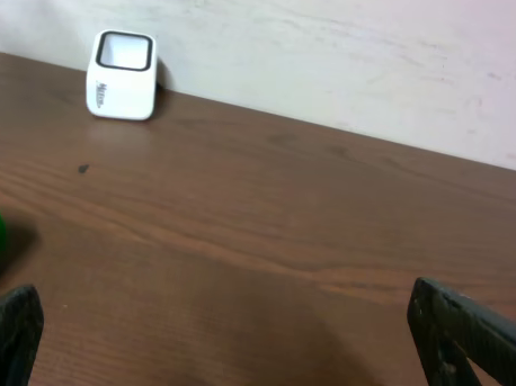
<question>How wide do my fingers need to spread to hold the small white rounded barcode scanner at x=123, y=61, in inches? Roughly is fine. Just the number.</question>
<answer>3</answer>
